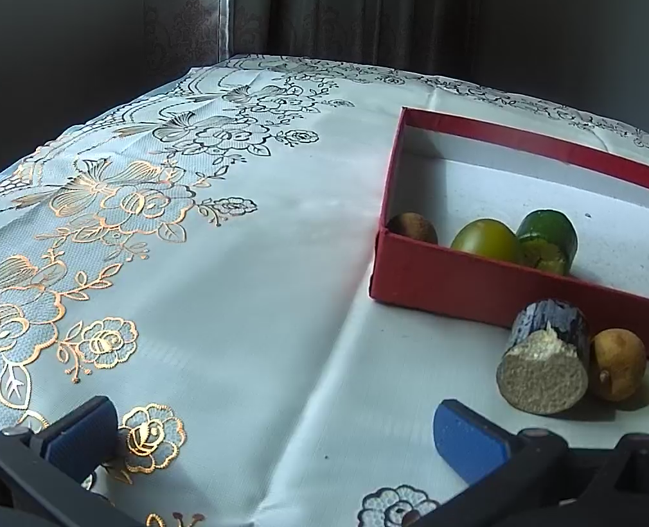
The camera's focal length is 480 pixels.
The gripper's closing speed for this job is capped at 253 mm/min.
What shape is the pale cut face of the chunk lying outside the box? Roughly round
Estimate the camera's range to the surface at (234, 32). 65 centimetres, roughly.
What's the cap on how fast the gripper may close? 253 mm/min
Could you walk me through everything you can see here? A pale tablecloth with floral embroidery covers a surface, and an open red box with a white inside sits on the right. Inside the box are a brown roundish item, a yellow-green rounded item and a dark green cut piece, while a dark-sided chunk with a pale cut face and a tan round item rest just in front of it. Two black gripper fingers with blue pads reach in from the bottom.
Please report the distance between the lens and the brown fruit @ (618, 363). It's roughly 15 centimetres from the lens.
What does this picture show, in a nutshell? A gripper is poised over an embroidered cloth near an open box, with a few produce-like items in and beside it.
